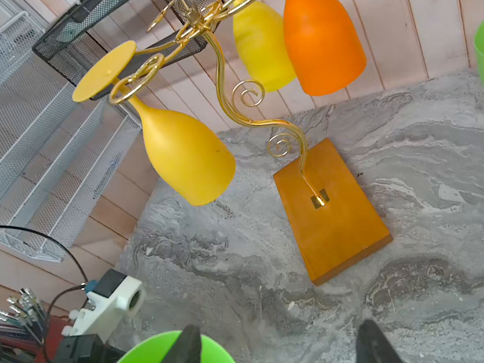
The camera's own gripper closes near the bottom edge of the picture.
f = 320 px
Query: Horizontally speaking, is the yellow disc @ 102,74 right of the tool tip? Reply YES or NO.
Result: NO
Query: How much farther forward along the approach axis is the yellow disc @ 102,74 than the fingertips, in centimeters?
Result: 24.4 centimeters
